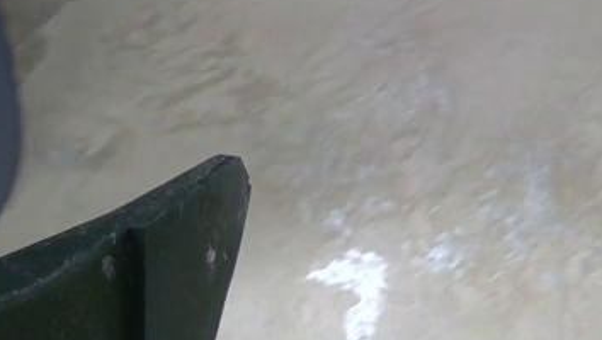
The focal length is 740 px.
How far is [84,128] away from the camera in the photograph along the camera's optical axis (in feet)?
1.21

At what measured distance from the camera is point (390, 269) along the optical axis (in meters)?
0.29

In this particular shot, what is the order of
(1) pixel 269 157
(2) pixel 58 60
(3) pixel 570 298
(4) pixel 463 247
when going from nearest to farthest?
(3) pixel 570 298
(4) pixel 463 247
(1) pixel 269 157
(2) pixel 58 60

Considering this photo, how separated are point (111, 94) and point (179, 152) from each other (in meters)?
0.05

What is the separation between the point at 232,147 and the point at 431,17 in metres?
0.10

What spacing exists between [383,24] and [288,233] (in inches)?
3.73

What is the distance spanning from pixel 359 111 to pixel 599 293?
0.12 m

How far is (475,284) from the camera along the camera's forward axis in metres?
0.28

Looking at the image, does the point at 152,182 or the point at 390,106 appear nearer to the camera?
the point at 390,106

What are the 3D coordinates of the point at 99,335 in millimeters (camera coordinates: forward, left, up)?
(102, 24, -20)

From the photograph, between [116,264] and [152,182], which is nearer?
[116,264]

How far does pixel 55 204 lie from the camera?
373mm

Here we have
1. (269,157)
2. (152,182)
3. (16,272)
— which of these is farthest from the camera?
(152,182)

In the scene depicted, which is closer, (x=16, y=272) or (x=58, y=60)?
(x=16, y=272)

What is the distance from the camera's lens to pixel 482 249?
27.6cm

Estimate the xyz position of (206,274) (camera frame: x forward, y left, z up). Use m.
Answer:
(0.138, 0.016, -0.018)

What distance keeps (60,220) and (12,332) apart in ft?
0.97

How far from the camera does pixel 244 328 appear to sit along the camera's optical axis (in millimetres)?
321

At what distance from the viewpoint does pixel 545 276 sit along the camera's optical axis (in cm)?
26.4

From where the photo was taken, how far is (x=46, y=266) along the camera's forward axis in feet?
0.33

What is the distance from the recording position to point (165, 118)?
0.35 meters

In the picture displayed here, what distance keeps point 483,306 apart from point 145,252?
18.8cm

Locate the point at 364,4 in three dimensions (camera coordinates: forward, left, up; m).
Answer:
(0.308, -0.027, 0.070)
